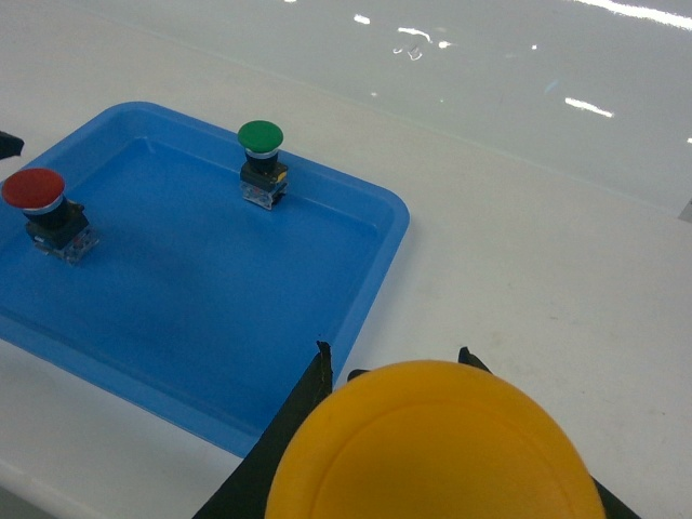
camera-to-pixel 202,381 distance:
12.1 inches
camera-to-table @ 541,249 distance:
17.1 inches
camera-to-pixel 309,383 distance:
3.3 inches
